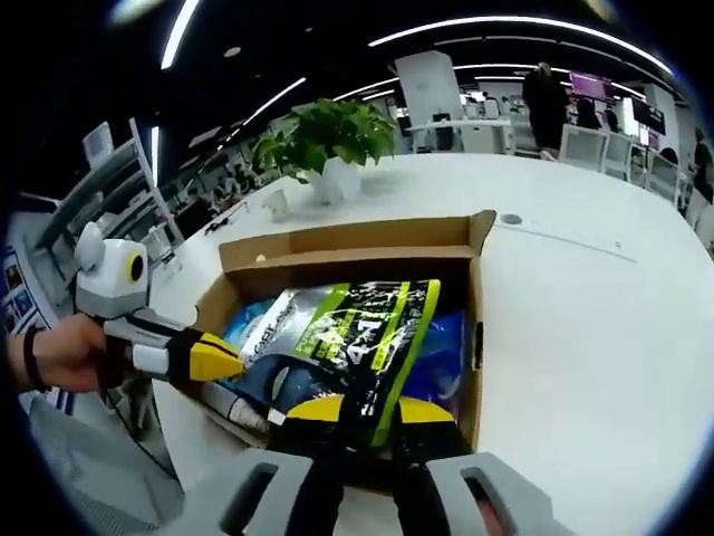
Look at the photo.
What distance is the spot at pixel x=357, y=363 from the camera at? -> 13.4cm
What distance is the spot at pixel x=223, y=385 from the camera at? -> 20.1cm
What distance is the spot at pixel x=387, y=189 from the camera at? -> 60.9cm
